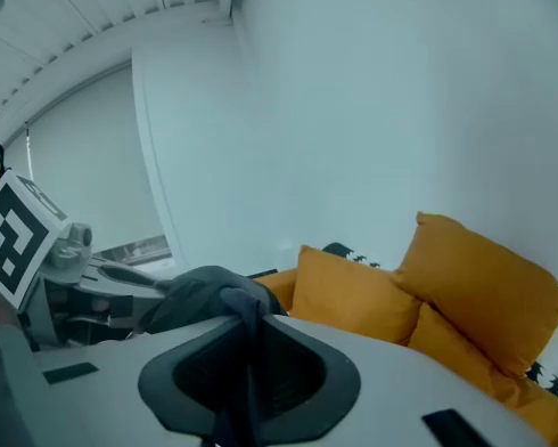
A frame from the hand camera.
Could you estimate how much farther the point at (312, 238) is from the camera than the point at (120, 302) (centimetres)? Return JSON. -> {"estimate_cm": 91.8}
Is the point at (322, 196) farther from the camera than the point at (106, 175)? Return JSON. -> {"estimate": false}
Guess how far the point at (353, 201) is from the lens. (Unit: centimetres) Return JSON. -> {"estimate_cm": 64.5}
